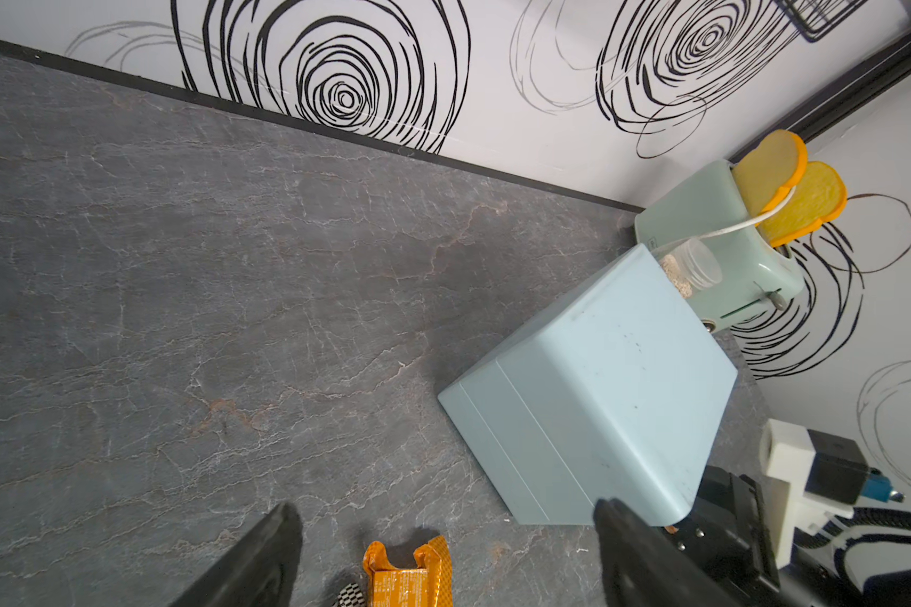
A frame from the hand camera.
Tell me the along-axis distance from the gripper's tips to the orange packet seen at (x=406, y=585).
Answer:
The orange packet seen at (x=406, y=585) is 8.4 cm ahead.
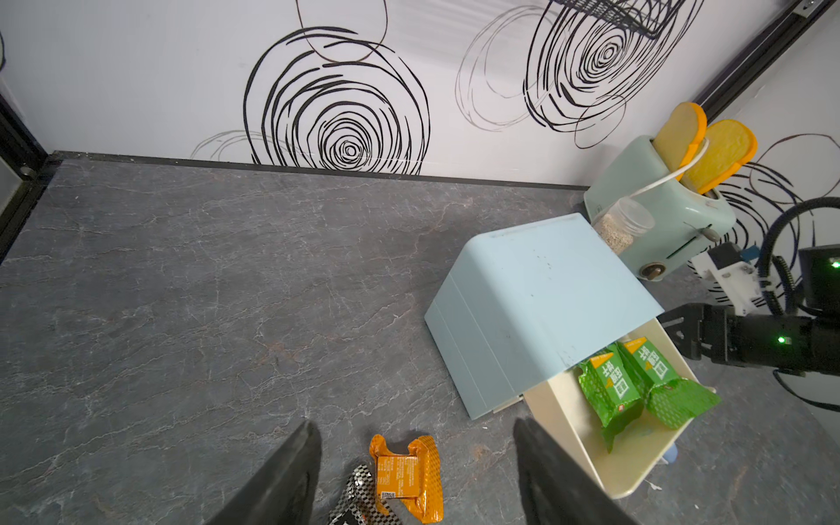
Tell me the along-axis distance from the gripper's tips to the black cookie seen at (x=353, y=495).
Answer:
The black cookie seen at (x=353, y=495) is 8.9 cm ahead.
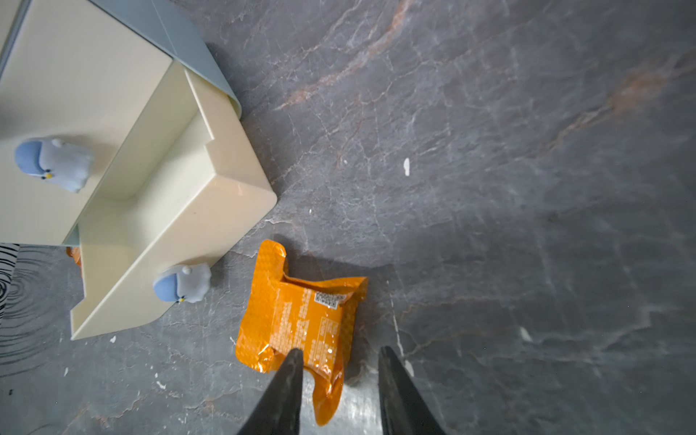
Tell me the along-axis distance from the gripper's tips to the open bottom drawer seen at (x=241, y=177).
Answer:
The open bottom drawer seen at (x=241, y=177) is 6.9 cm ahead.
